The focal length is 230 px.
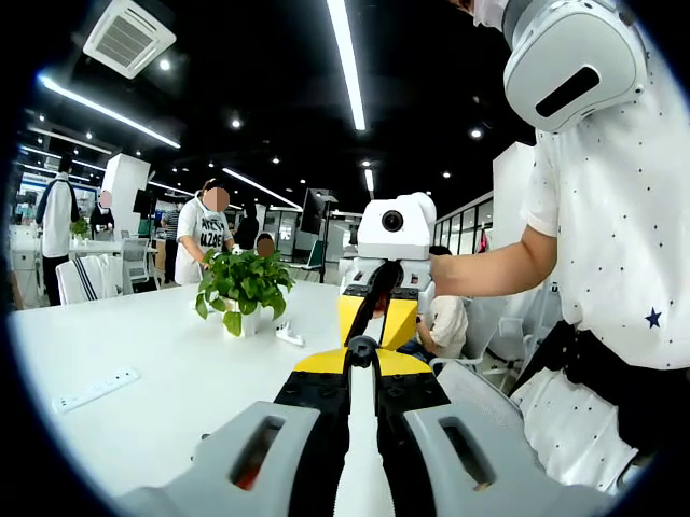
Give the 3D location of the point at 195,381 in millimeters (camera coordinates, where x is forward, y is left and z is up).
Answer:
(354, 362, -290)

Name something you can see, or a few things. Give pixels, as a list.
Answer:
- white short-sleeved shirt (625, 215)

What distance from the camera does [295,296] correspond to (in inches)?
51.19

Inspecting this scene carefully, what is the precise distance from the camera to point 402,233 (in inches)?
8.92

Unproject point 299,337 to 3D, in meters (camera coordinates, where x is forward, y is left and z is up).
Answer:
(0.669, 0.181, -0.268)

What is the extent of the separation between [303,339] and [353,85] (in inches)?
84.15

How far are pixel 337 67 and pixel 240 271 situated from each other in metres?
2.44

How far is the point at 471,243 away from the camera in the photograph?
4243 mm

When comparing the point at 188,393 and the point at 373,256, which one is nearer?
the point at 373,256

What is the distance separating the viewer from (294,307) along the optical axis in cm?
108.5

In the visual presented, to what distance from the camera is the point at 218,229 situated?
1.46m

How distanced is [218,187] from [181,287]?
74.6 centimetres

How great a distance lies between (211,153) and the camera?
3623 mm

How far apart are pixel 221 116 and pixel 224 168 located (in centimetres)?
191.1

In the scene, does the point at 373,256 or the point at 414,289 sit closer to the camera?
the point at 414,289

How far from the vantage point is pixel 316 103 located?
8.227ft

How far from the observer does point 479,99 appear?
1998mm

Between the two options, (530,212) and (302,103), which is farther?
(302,103)
